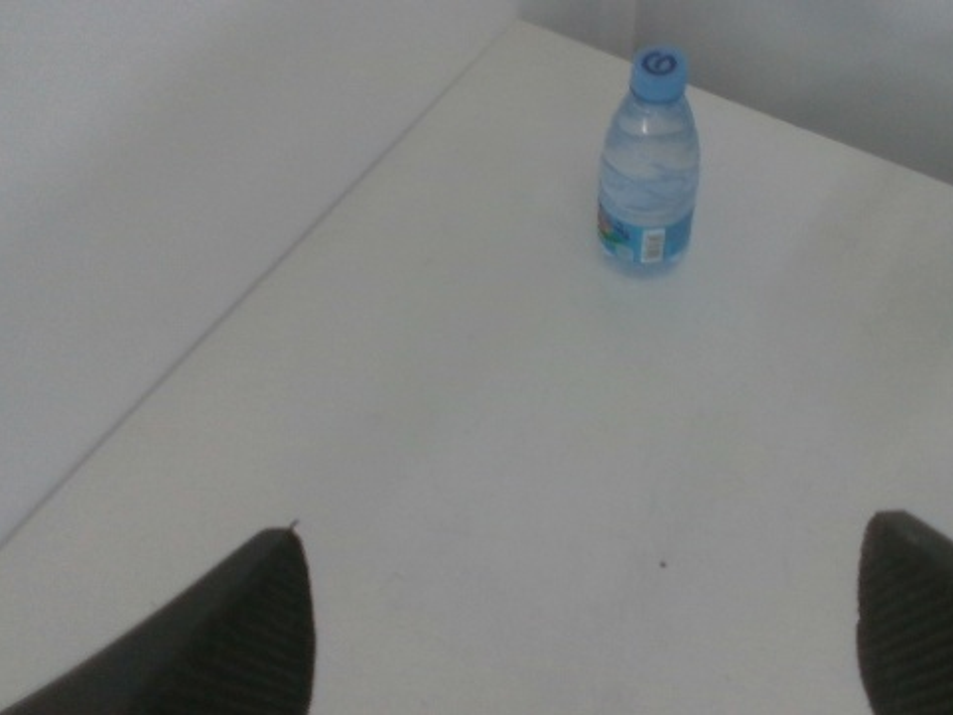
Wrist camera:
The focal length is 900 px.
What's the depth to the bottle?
53.5 cm.

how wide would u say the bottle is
6.1 cm.

